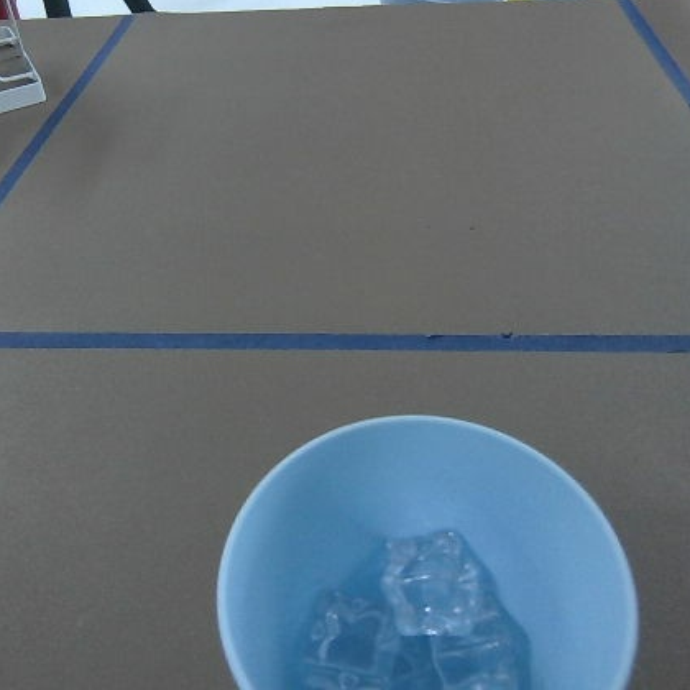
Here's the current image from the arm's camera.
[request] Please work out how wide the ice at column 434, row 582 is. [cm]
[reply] 2.6cm
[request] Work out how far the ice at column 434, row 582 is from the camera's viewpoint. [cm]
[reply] 18.5cm from the camera.
